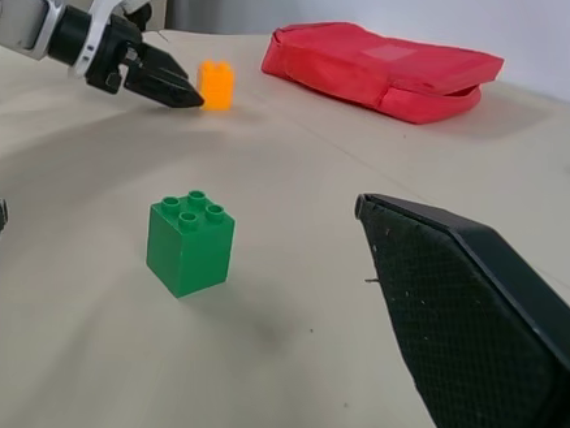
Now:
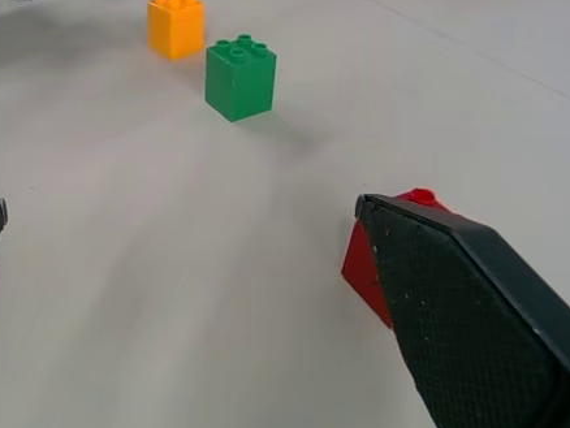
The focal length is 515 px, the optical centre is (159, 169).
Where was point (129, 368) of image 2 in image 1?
out of view
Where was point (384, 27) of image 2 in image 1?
[344, 176]
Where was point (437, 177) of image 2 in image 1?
hidden
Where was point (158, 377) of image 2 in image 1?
out of view
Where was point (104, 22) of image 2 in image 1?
[38, 150]
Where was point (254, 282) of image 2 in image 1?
out of view
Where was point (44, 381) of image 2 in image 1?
out of view
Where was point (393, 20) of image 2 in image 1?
[353, 167]
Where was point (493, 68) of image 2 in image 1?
hidden
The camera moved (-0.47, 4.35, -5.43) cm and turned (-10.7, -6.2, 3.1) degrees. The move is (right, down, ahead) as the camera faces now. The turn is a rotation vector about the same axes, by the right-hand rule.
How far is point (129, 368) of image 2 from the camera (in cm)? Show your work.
Same point in image 1: out of view, so can't triangulate
Depth by eye ~ 18.4 cm
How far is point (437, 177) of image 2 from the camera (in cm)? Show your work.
Same point in image 1: hidden, so can't triangulate
Depth by eye ~ 26.3 cm
